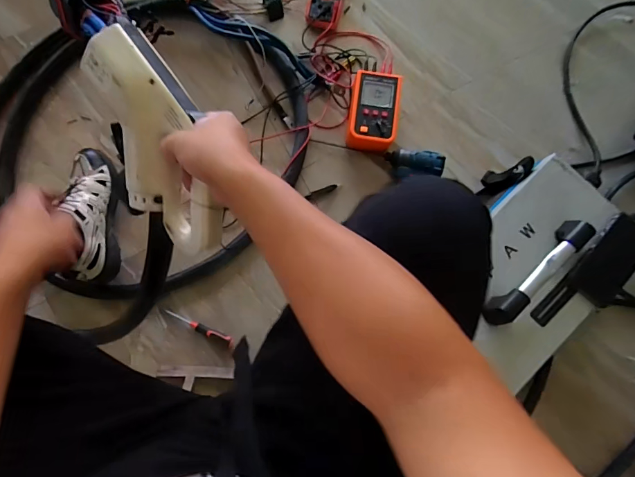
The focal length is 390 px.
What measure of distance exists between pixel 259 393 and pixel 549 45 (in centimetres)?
109.7

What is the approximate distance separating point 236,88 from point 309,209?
710mm

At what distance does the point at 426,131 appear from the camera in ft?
3.17

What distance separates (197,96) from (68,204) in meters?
0.38

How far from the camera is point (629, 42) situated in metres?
0.97

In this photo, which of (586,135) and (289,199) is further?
(586,135)

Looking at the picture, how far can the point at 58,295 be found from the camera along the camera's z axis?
0.81 metres

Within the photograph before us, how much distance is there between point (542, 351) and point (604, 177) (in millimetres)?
484

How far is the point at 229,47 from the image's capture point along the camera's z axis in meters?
0.91

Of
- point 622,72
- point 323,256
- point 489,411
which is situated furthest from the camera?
point 622,72

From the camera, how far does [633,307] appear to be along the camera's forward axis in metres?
0.91

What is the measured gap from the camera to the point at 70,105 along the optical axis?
88.0 cm

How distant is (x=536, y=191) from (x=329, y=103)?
0.47m

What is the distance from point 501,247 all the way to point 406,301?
1.813ft

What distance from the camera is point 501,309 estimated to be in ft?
2.21

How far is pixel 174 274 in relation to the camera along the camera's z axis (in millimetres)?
807

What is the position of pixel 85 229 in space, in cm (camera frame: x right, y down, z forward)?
(-44.1, -1.6, 71.0)

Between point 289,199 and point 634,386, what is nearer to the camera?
point 289,199

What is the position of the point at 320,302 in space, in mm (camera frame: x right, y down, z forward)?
(2, 45, 277)

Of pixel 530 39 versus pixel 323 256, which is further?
pixel 530 39

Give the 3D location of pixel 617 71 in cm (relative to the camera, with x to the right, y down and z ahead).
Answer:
(69.6, -39.1, 96.0)

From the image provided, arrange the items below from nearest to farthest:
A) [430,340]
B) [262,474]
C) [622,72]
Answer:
[430,340] → [262,474] → [622,72]

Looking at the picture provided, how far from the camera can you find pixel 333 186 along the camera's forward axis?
0.89 metres
